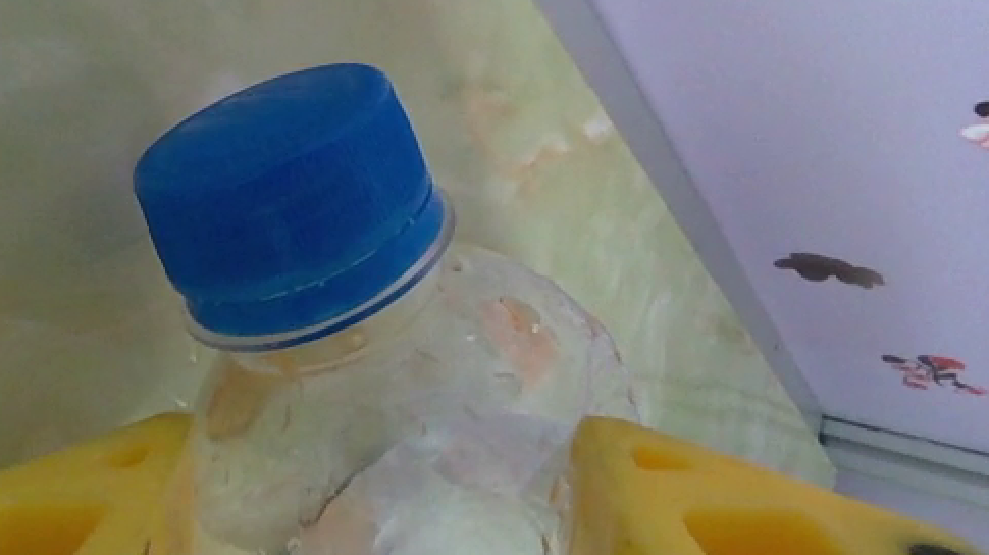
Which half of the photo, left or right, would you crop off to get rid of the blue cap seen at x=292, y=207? Left.
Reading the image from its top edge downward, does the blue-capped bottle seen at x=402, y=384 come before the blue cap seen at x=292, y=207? No.
